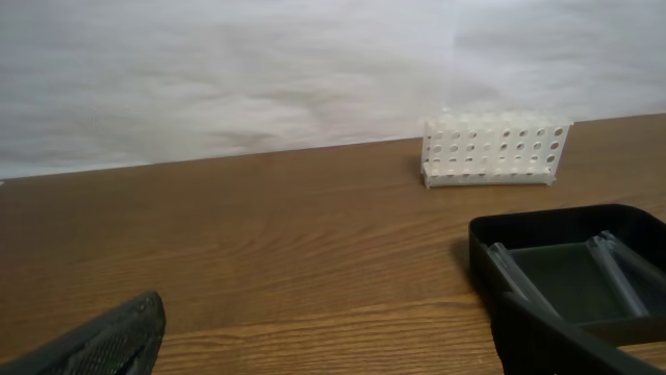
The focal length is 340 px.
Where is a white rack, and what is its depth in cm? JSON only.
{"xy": [484, 147], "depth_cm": 46.4}
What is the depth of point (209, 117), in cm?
59.5
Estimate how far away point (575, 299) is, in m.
0.30
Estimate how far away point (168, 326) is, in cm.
30.7
